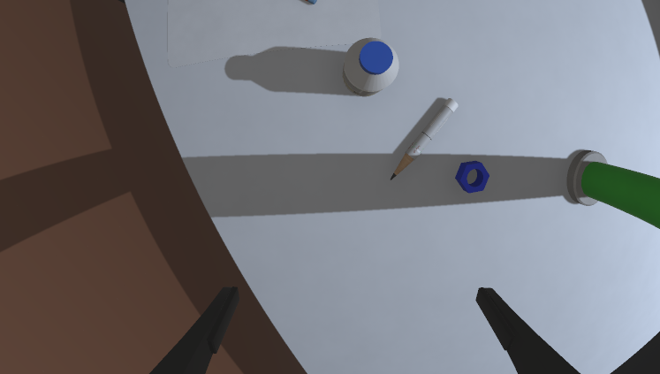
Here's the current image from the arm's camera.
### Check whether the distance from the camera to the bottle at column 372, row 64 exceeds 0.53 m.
No.

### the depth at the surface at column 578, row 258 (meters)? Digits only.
0.442

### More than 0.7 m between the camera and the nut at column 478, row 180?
No.

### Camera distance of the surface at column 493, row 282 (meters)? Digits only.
0.450

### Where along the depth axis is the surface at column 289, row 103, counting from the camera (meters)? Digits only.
0.400

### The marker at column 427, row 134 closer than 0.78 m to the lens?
Yes.

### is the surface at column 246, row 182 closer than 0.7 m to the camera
Yes.

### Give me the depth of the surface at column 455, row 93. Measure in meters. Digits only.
0.392

